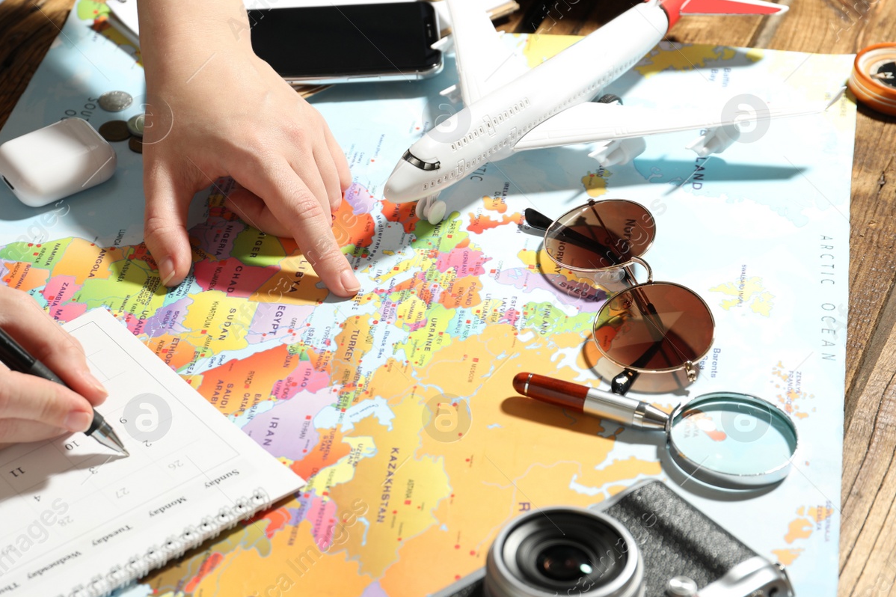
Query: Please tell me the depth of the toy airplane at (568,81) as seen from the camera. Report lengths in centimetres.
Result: 76.4 centimetres
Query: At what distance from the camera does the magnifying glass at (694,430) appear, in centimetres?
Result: 61.9 centimetres
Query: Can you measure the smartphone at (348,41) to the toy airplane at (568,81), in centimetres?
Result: 16.0 centimetres
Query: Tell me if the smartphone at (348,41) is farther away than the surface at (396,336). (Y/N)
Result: Y
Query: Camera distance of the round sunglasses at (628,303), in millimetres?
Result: 671 millimetres
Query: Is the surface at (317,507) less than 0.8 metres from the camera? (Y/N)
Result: Y
